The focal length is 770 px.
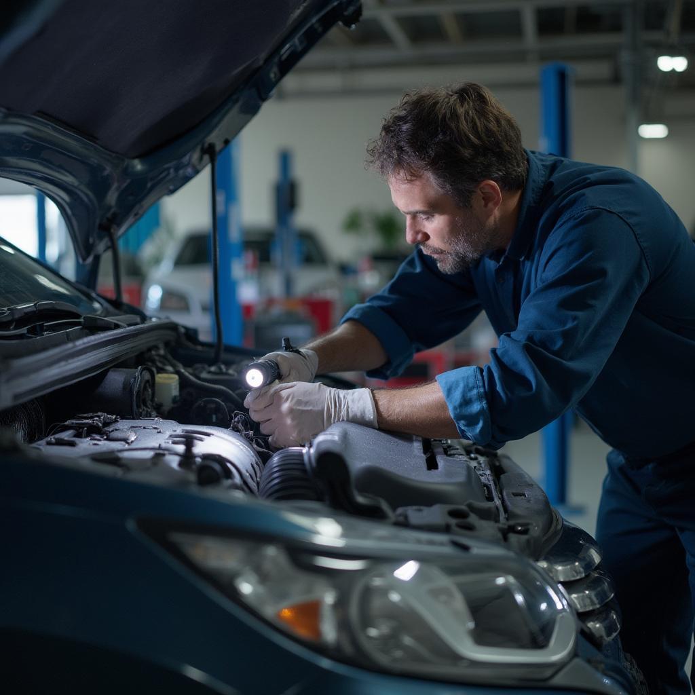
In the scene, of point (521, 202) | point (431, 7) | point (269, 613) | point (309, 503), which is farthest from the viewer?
point (431, 7)

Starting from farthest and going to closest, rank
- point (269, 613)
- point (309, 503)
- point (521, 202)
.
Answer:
point (521, 202), point (309, 503), point (269, 613)

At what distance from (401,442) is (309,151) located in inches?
554

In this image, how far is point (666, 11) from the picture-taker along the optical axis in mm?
9336

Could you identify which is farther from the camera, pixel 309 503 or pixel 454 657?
pixel 309 503

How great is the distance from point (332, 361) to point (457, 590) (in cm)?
112

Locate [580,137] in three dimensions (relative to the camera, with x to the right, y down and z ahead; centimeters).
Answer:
(423, -381, 1402)

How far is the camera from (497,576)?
43.1 inches

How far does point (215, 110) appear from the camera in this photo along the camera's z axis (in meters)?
2.10

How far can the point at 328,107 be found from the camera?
48.8 ft

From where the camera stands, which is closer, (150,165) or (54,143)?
(54,143)

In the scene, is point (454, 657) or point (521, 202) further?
point (521, 202)

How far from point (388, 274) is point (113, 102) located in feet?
30.7

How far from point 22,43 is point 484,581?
1052 mm

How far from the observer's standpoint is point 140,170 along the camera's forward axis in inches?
85.0

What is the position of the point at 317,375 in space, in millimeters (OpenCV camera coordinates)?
(-83, 79, 2172)

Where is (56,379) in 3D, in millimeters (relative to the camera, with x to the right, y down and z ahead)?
(-493, 54, 1312)

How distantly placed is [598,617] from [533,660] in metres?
0.34

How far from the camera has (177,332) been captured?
2.20 meters

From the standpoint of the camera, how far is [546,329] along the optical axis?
1455mm

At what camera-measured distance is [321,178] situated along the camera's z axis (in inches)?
596

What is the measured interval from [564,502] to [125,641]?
3.51m

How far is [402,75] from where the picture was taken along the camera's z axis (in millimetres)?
14391
